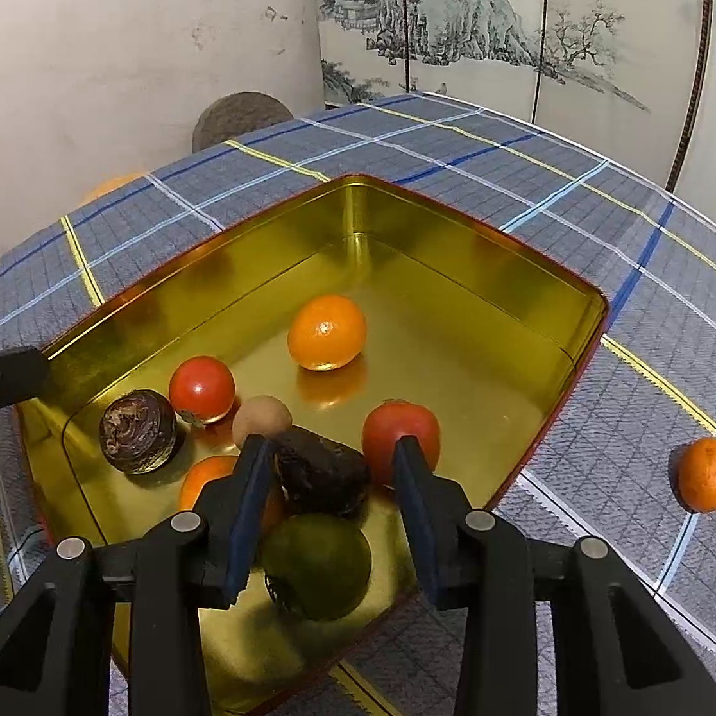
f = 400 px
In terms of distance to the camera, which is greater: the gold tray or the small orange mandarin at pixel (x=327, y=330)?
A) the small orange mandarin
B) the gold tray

B)

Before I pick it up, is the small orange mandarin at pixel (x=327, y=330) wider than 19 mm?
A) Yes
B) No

A)

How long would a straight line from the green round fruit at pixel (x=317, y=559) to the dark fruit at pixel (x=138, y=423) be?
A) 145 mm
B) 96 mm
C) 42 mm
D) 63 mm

B)

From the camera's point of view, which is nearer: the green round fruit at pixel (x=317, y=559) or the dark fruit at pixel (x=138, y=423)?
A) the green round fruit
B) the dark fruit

A)

